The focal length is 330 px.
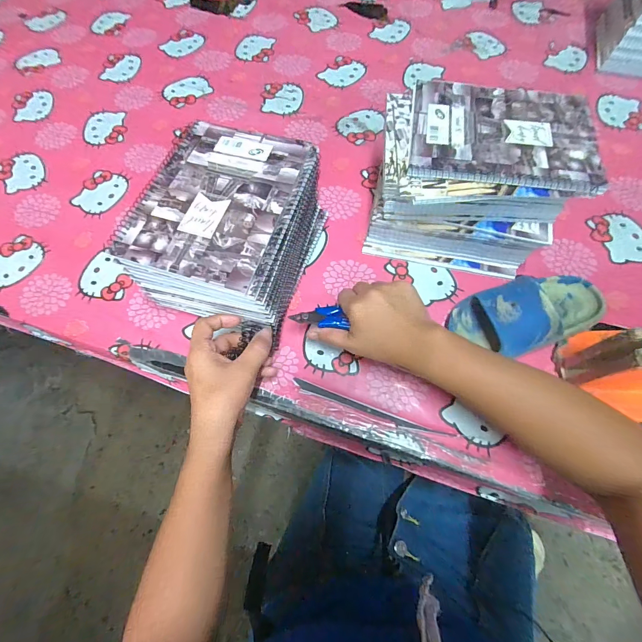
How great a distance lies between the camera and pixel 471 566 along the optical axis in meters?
0.41

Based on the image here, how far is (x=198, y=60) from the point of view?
62.6cm

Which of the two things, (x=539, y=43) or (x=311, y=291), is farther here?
(x=539, y=43)

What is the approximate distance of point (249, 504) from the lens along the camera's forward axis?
108.7 cm

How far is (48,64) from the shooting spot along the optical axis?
2.112 feet

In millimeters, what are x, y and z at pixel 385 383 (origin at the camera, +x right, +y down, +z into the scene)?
(74, 72, 383)

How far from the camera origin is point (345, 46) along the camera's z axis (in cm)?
62.8

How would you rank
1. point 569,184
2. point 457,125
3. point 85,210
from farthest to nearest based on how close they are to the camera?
point 85,210
point 457,125
point 569,184

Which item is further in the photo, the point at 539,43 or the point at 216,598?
the point at 539,43

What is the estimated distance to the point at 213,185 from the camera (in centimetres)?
35.4

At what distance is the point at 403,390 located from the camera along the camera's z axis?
37.8 cm

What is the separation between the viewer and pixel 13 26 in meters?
0.69

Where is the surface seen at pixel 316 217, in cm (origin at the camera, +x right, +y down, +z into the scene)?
(-0.6, -14.1, 45.6)

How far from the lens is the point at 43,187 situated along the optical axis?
20.36 inches

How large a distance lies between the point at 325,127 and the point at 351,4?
14.38 inches

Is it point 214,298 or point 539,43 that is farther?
point 539,43

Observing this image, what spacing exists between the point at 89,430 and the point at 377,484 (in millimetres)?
1213

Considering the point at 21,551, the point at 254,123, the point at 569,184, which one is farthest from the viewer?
the point at 21,551

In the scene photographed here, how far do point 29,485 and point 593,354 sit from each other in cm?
165.6

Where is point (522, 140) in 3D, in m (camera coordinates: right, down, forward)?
(0.221, -0.198, 0.365)

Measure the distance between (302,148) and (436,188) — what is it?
152 mm

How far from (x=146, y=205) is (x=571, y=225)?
54.6 cm

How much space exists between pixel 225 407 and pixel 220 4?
844mm
